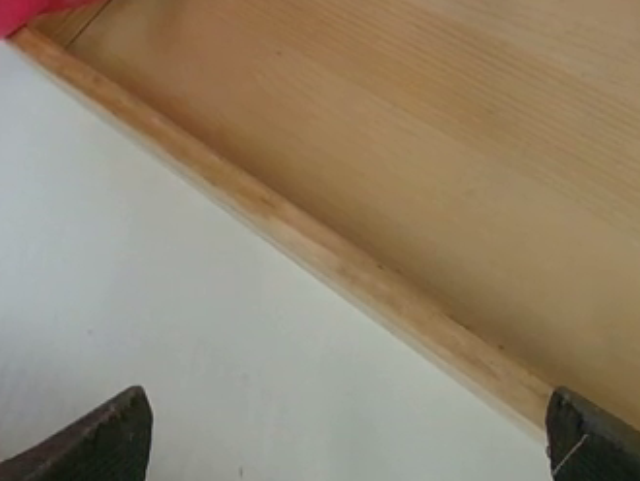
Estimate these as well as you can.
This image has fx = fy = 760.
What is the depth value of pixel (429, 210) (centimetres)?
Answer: 37.6 cm
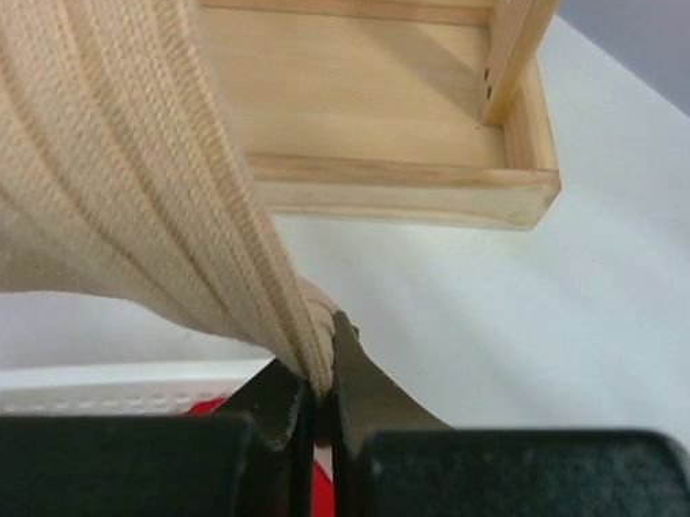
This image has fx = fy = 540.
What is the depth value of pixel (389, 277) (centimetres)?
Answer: 37.4 cm
